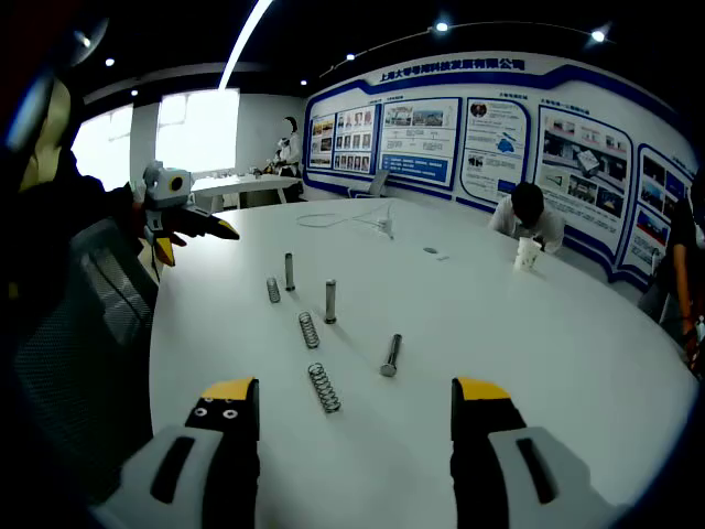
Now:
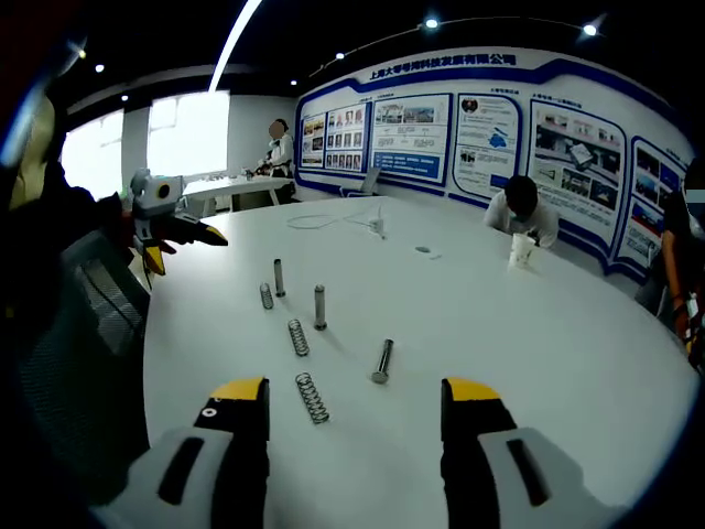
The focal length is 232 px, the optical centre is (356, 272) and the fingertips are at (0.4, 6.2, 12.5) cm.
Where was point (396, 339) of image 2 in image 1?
[403, 334]
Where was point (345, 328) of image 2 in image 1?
[353, 323]
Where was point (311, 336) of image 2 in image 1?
[321, 329]
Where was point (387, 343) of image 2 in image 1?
[395, 337]
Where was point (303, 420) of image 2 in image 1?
[313, 410]
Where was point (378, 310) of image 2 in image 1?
[386, 306]
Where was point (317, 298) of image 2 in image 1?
[328, 292]
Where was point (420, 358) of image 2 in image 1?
[427, 354]
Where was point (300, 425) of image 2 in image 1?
[308, 416]
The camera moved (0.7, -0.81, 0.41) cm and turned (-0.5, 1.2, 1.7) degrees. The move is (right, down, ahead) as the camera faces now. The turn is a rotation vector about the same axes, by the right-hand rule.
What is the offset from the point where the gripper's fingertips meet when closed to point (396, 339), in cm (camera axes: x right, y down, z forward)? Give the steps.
Same point in image 1: (403, 334)
Lens distortion: small
With the camera's turn undone = (403, 334) rotated by (0.5, -1.2, -1.7) degrees = (400, 330)
Disparity in y = 330 - 339 = -9 px, too small to triangulate
Depth ≈ 27.7 cm
Right of the camera ≈ 4.9 cm
Down from the camera ≈ 8.3 cm
Offset = (right, down, depth) - fingertips = (4.9, 8.3, 27.7) - (0.4, 6.2, 12.5) = (4.5, 2.1, 15.2) cm
Between the fingers? no
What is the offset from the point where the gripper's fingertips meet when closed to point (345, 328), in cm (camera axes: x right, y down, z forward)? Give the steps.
Same point in image 1: (353, 323)
Lens distortion: small
With the camera's turn undone = (353, 323) rotated by (0.5, -1.2, -1.7) degrees = (350, 321)
Disparity in y = 321 - 328 = -7 px, too small to triangulate
Depth ≈ 29.0 cm
Right of the camera ≈ -1.4 cm
Down from the camera ≈ 7.3 cm
Offset = (right, down, depth) - fingertips = (-1.4, 7.3, 29.0) - (0.4, 6.2, 12.5) = (-1.8, 1.1, 16.5) cm
Between the fingers? no
